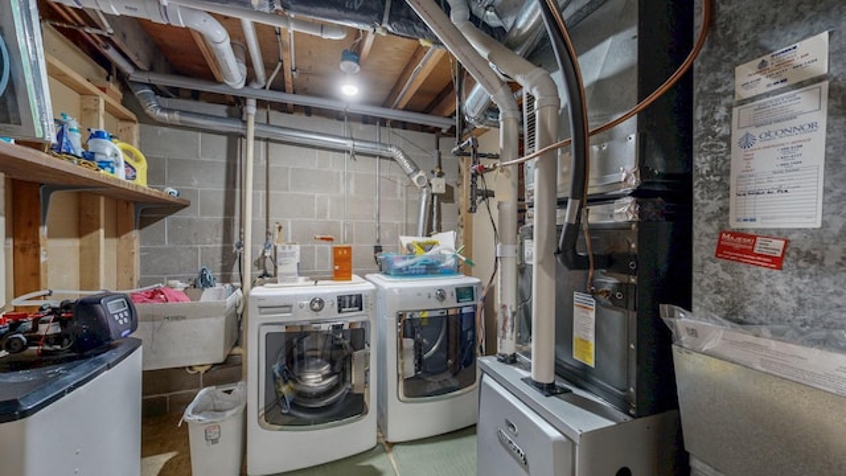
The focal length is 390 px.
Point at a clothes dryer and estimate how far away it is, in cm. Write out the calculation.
Location: (426, 355)
Edge pixels: (423, 436), (427, 278)
Size in pixels = sqrt((427 - 423)^2 + (436 - 278)^2) = 158 px
Actual size ≈ 104.3 cm
Distance from the camera = focal length * actual size / size in pixels = 390 * 104.3 / 158 = 257.4 cm
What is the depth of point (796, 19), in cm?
103.9
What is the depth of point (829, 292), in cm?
99.8
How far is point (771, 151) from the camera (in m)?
1.08
